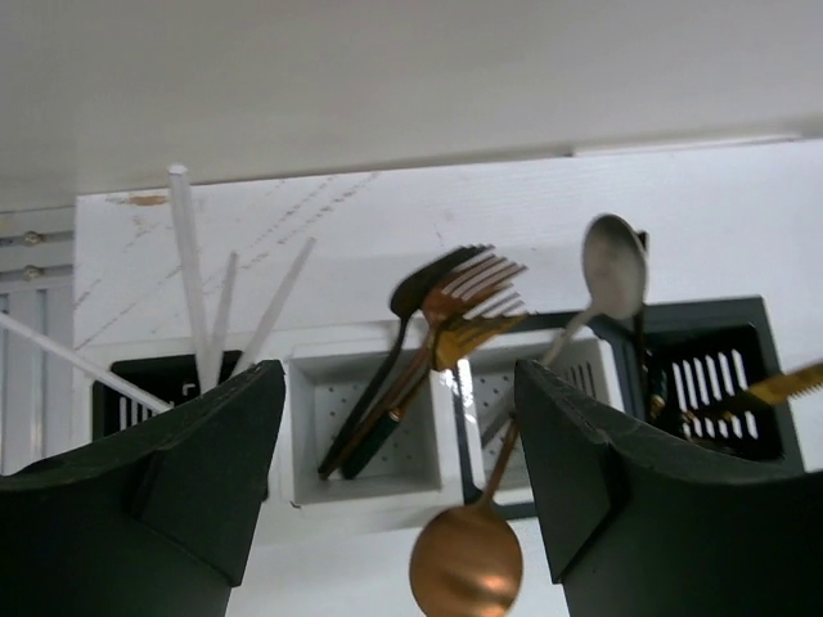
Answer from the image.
Query: Is 25 centimetres more than the distance from the fingertips to the copper spoon @ (466, 562)? Answer yes or no.
Result: yes
Query: sideways move needed to align with the silver spoon @ (612, 264) (centimetres)? Tell me briefly.
Result: It comes to 9.8 centimetres right.
Query: Could you work out how far sideways the hand must move to line up with the gold knife @ (770, 384) (centimetres)? Tell me briefly.
Result: About 19.7 centimetres right.
